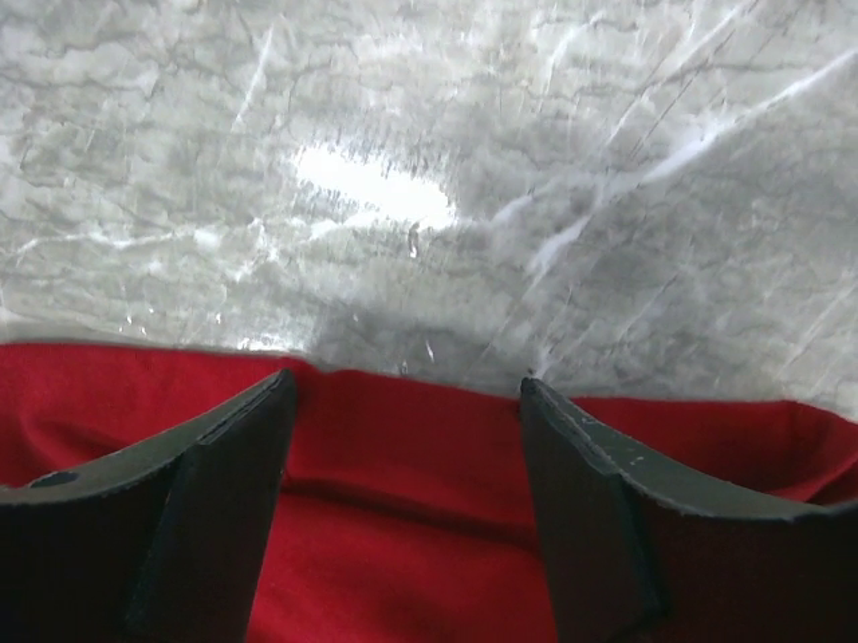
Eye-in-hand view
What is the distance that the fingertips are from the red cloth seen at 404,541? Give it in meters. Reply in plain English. Distance from the claw tips to the red cloth seen at 404,541 is estimated at 0.051 m.
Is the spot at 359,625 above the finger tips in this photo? No.
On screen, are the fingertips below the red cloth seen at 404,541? No.
